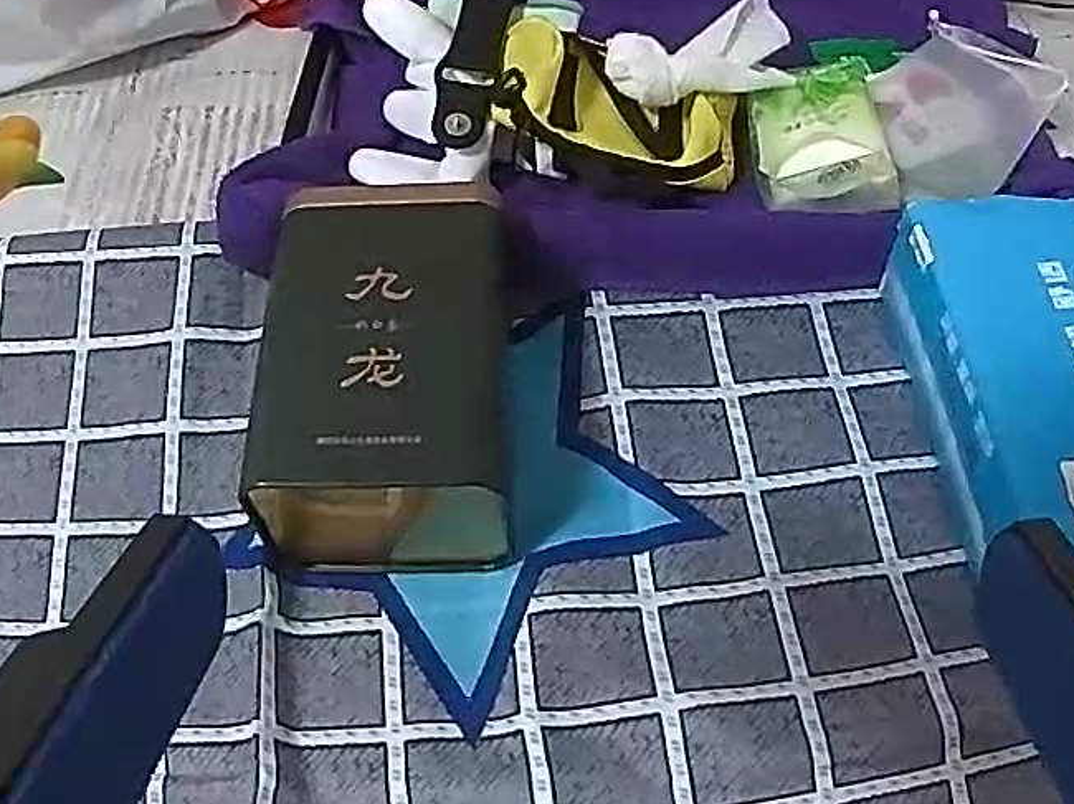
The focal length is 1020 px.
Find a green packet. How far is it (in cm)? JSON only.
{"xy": [820, 137], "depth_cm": 41.4}
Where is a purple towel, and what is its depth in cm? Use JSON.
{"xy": [704, 245], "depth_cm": 38.7}
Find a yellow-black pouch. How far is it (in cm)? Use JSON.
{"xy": [605, 113], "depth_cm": 42.2}
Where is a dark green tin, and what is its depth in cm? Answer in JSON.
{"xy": [382, 385], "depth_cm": 30.0}
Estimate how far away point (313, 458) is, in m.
0.283
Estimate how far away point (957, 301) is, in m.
0.338
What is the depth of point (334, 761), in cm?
27.5
